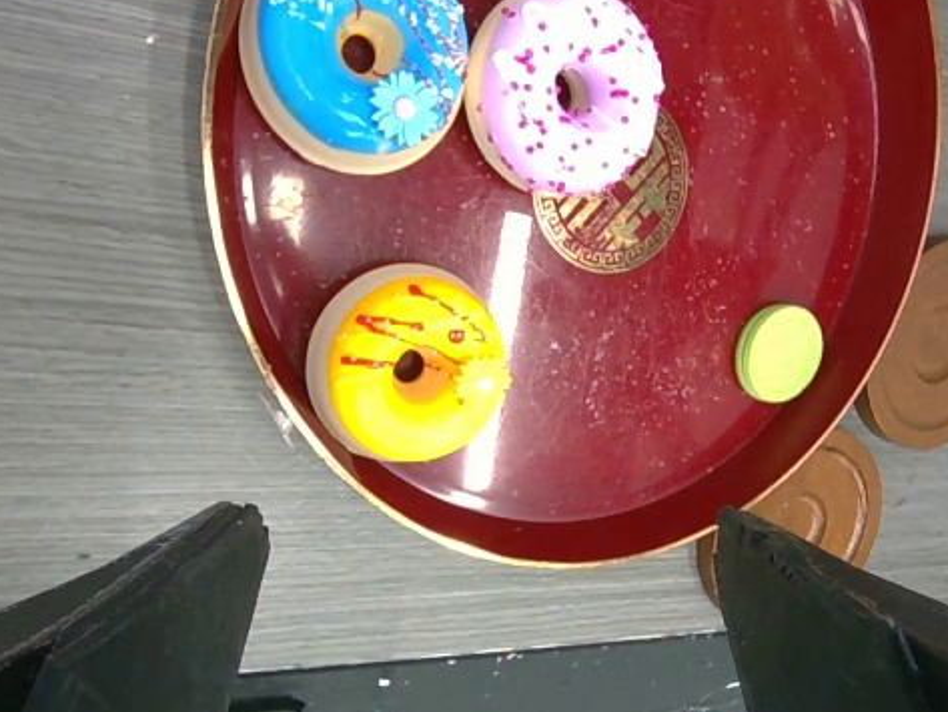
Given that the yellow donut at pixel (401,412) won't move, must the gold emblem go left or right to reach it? left
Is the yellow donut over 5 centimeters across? Yes.
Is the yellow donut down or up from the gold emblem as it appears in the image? down
